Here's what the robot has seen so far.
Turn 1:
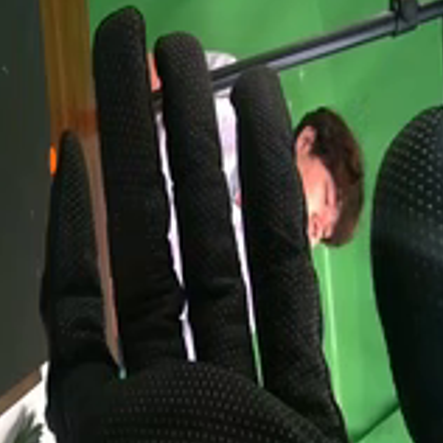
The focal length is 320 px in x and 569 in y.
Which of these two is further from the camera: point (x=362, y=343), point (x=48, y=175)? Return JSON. {"estimate": "point (x=362, y=343)"}
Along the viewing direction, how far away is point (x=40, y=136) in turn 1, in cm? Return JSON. {"estimate_cm": 31}
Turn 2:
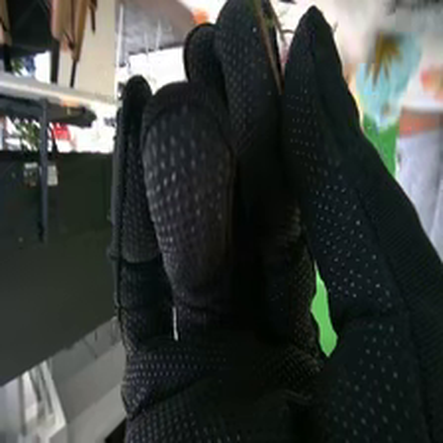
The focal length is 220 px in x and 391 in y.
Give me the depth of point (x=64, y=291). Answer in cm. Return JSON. {"estimate_cm": 73}
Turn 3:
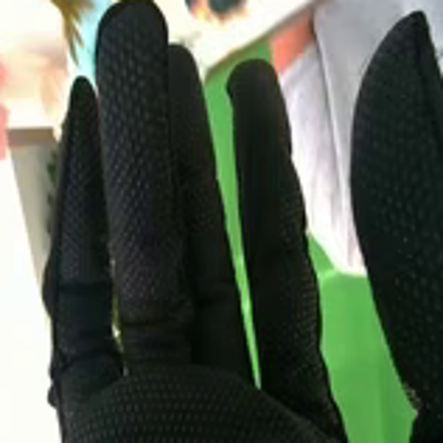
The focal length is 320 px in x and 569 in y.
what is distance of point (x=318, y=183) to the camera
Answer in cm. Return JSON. {"estimate_cm": 59}
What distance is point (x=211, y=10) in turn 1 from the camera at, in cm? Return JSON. {"estimate_cm": 131}
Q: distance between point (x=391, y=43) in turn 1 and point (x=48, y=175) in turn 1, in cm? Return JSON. {"estimate_cm": 138}
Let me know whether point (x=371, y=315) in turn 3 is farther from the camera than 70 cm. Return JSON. {"estimate": true}
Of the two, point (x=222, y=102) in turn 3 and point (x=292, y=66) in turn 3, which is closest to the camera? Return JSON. {"estimate": "point (x=292, y=66) in turn 3"}
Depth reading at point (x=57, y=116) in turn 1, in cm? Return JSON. {"estimate_cm": 35}
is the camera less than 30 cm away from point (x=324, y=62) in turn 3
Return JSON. {"estimate": false}
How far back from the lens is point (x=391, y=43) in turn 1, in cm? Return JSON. {"estimate_cm": 134}
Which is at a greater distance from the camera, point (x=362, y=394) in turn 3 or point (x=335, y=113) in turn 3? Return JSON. {"estimate": "point (x=362, y=394) in turn 3"}
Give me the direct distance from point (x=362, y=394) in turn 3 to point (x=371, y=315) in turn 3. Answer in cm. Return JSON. {"estimate_cm": 18}
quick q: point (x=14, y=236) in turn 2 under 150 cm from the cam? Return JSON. {"estimate": true}
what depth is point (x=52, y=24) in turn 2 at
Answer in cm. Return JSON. {"estimate_cm": 63}
